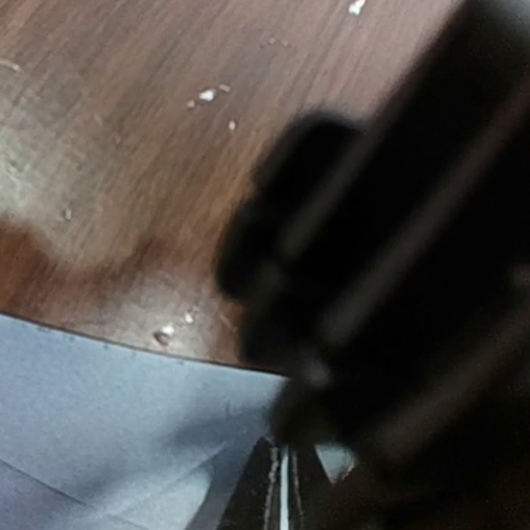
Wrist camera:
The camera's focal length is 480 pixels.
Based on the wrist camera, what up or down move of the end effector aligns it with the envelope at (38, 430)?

In the end effector's frame, the envelope's up/down displacement from the approach line is 2.3 centimeters up.

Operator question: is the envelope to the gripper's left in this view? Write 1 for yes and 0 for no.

1

